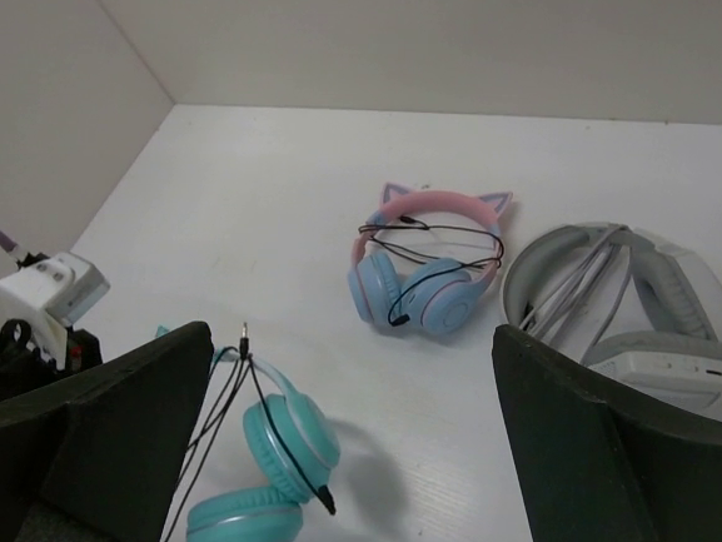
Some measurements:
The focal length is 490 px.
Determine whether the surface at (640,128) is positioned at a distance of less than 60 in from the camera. Yes
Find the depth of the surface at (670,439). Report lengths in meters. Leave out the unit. 0.062
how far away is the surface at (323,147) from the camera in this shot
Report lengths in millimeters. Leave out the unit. 784
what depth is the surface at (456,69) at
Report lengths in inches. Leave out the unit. 26.3
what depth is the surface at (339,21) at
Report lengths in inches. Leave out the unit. 26.2
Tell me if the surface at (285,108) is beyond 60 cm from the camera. Yes
